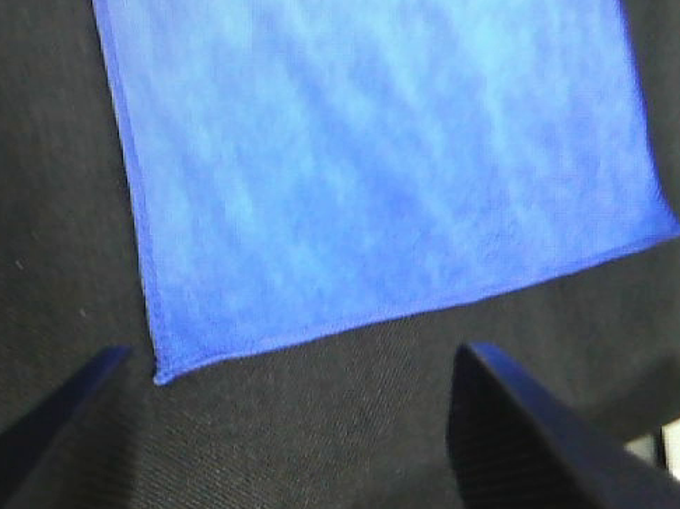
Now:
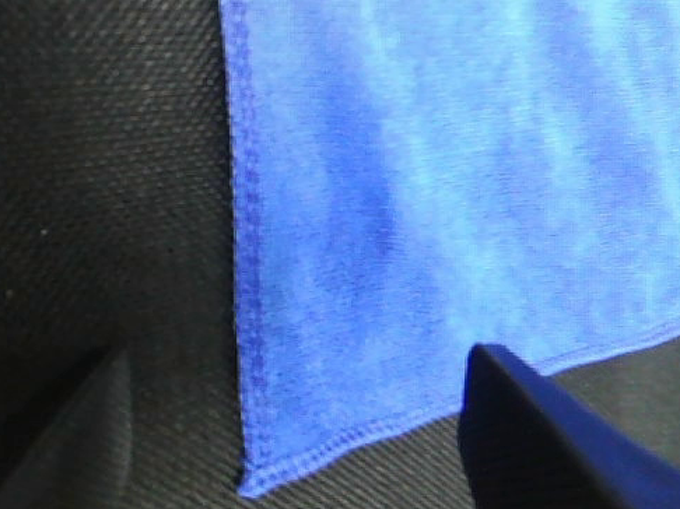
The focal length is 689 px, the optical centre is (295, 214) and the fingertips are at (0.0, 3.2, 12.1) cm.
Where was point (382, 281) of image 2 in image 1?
[232, 262]
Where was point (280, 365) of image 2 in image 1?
[172, 309]
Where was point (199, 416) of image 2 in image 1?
[129, 346]
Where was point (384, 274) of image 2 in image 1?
[232, 257]
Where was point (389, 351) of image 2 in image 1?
[243, 303]
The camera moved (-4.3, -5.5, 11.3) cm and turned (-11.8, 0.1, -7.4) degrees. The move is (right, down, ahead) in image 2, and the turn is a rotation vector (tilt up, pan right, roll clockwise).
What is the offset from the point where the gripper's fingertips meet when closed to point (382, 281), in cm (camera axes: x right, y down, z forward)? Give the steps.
Match in image 1: (232, 262)
Lens distortion: small
With the camera's turn undone = (232, 262) rotated by (11.8, -0.1, 7.4) degrees = (234, 111)
Disparity in y = 111 − 281 = -170 px
Pixels from centre = 111 − 214 = -103 px
Depth = (focal length × move down − pixels from centre × move ahead) / disparity = (689 × (-5.5) − (-103) × 11.3) / (-170) = (-3789.5 − (-1163.9)) / (-170) = -2625.6 / (-170) = 15.4 cm
Right of the camera = (x − centre x) × depth / focal length = (382 − 295) × 15.4 / 689 = 1.9 cm
Down from the camera = (y − centre y) × depth / focal length = (281 − 214) × 15.4 / 689 = 1.5 cm
From the fingertips = (right, down, depth) − fingertips = (1.9, 1.5, 15.4) − (0.0, 3.2, 12.1) = (1.9, -1.7, 3.3) cm
Between the fingers? no
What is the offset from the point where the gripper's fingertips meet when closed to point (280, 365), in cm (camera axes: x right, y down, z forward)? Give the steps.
Match in image 1: (172, 309)
Lens distortion: small
With the camera's turn undone = (172, 309) rotated by (11.8, -0.1, 7.4) degrees = (169, 150)
Disparity in y = 150 − 365 = -215 px
Pixels from centre = 150 − 214 = -64 px
Depth = (focal length × move down − pixels from centre × move ahead) / disparity = (689 × (-5.5) − (-64) × 11.3) / (-215) = (-3789.5 − (-723.2)) / (-215) = -3066.3 / (-215) = 14.3 cm
Right of the camera = (x − centre x) × depth / focal length = (280 − 295) × 14.3 / 689 = -0.3 cm
Down from the camera = (y − centre y) × depth / focal length = (365 − 214) × 14.3 / 689 = 3.1 cm
From the fingertips = (right, down, depth) − fingertips = (-0.3, 3.1, 14.3) − (0.0, 3.2, 12.1) = (-0.3, -0.1, 2.2) cm
Between the fingers? no
